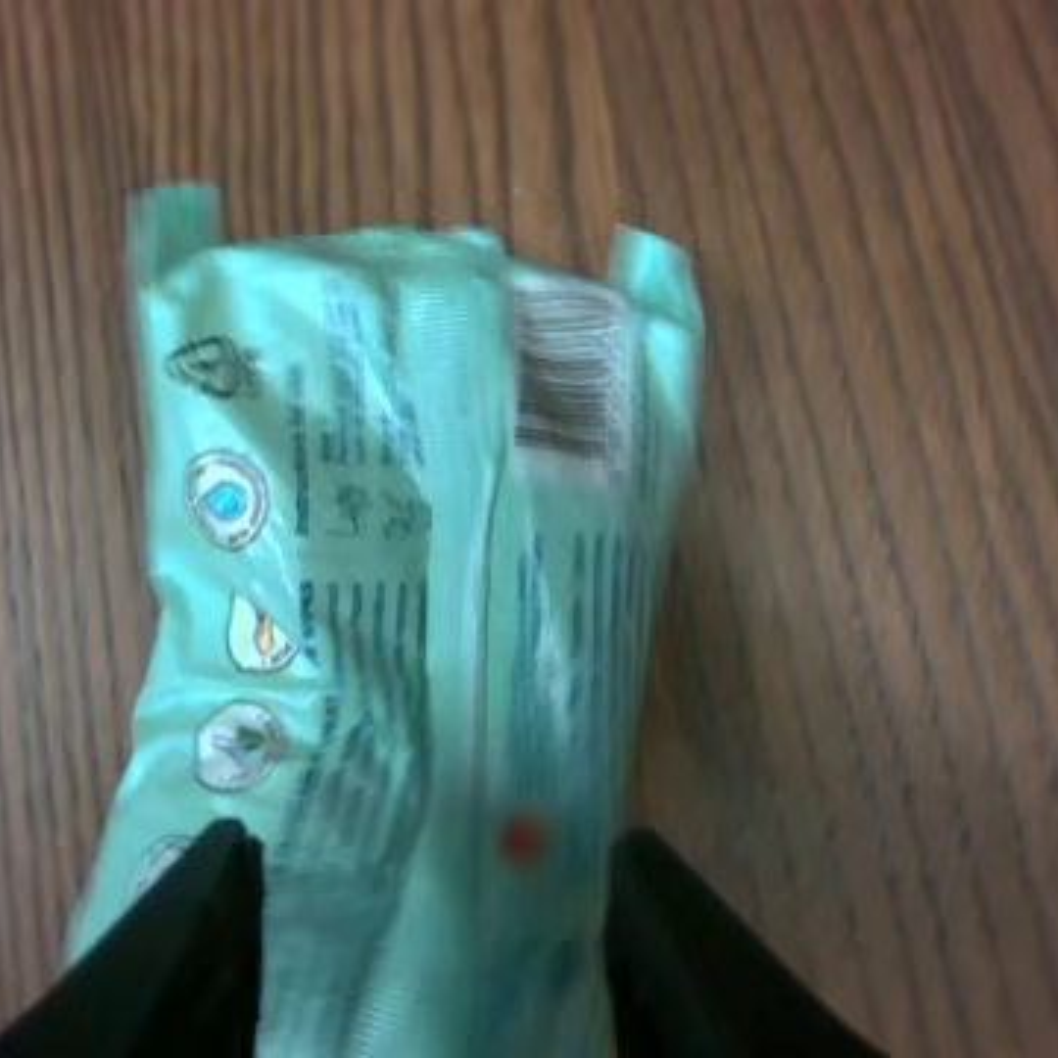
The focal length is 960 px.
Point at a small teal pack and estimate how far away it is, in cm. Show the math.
Pixel: (418, 398)
Edges: (162, 615), (645, 655)
Span in pixels = sqrt((645 - 162)**2 + (655 - 615)**2) = 485 px
Physical span ~ 6.2 cm
Depth = focal length * physical span / span in pixels = 960 * 6.2 / 485 = 12.3 cm
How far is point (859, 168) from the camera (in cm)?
14.8
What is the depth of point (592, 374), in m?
0.129
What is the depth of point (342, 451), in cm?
11.9
